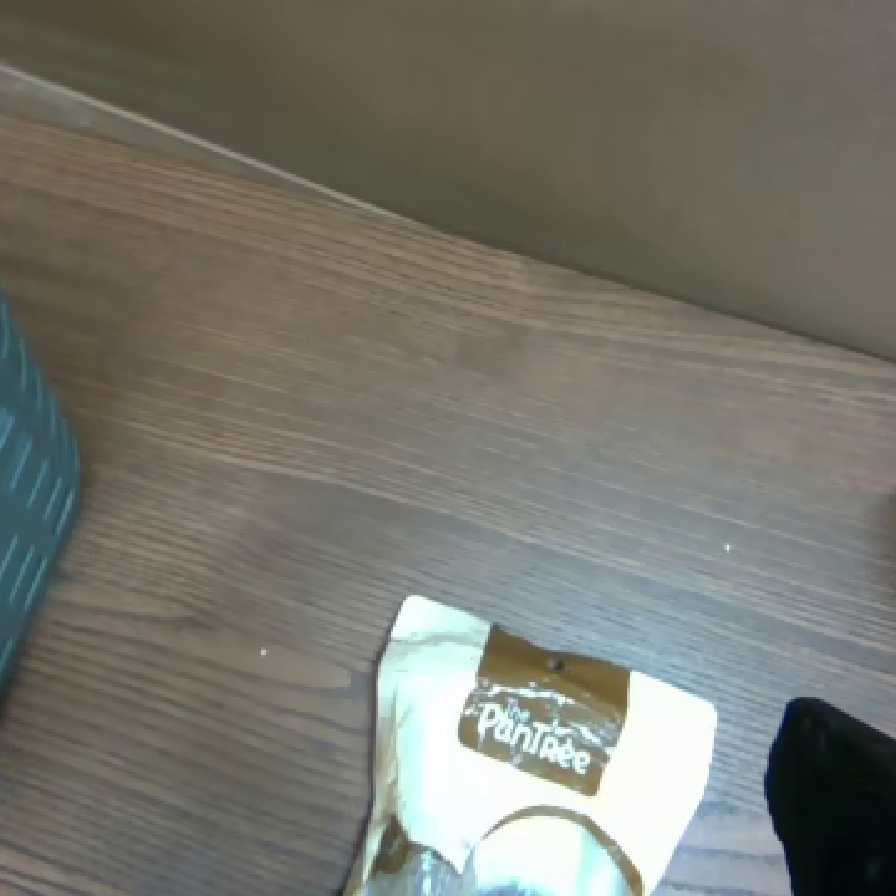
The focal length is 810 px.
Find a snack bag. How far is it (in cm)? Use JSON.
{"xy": [546, 750], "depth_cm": 35.7}
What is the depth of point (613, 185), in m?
0.419
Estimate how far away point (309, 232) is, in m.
0.477
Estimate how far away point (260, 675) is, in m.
0.387
